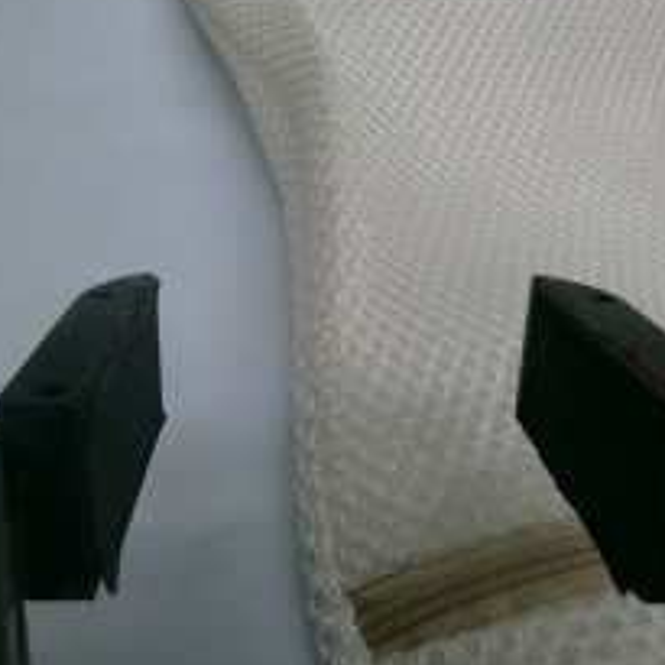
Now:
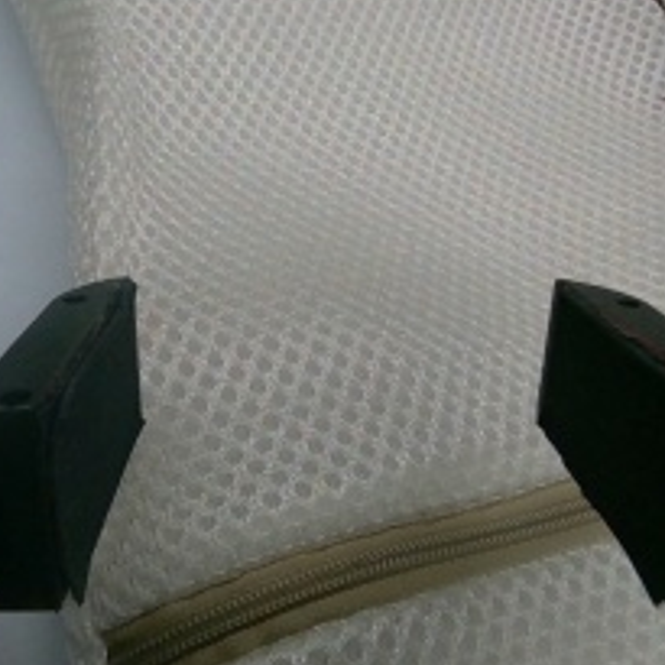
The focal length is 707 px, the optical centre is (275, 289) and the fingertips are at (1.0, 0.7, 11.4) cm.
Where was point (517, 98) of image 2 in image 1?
out of view
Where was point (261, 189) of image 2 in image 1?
[459, 219]
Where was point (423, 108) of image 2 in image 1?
[597, 165]
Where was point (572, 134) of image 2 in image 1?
out of view
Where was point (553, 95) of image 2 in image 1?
out of view
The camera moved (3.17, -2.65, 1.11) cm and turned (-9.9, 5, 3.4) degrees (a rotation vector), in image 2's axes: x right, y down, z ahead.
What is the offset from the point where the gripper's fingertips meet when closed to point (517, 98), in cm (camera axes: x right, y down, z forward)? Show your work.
Same point in image 1: out of view, so can't triangulate
Depth ≈ 19.0 cm
Right of the camera = (x - centre x) * depth / focal length = (517 - 275) * 19.0 / 707 = 6.5 cm
Down from the camera = (y - centre y) * depth / focal length = (98 - 289) * 19.0 / 707 = -5.1 cm
From the fingertips = (right, down, depth) - fingertips = (6.5, -5.1, 19.0) - (1.0, 0.7, 11.4) = (5.5, -5.8, 7.6) cm
If I closed now, would that point be between the fingertips? no
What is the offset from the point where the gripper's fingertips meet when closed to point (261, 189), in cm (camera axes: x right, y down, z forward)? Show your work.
Same point in image 1: (459, 219)
Lens distortion: small
Corrected for the turn = (459, 219) rotated by (9.9, -5, -3.4) degrees = (391, 85)
Parallax in x = 391 - 261 = 130 px
Pixels from centre = 391 - 275 = 116 px
Depth = (focal length * move right - pixels from centre * move ahead) / parallax = (707 * 3.17 - 116 * 1.11) / 130 = (2241.19 - 128.76) / 130 = 2112.43 / 130 = 16.2 cm
Right of the camera = (x - centre x) * depth / focal length = (261 - 275) * 16.2 / 707 = -0.3 cm
Down from the camera = (y - centre y) * depth / focal length = (189 - 289) * 16.2 / 707 = -2.3 cm
From the fingertips = (right, down, depth) - fingertips = (-0.3, -2.3, 16.2) - (1.0, 0.7, 11.4) = (-1.3, -3.0, 4.8) cm
If I closed now, would that point be between the fingertips? no
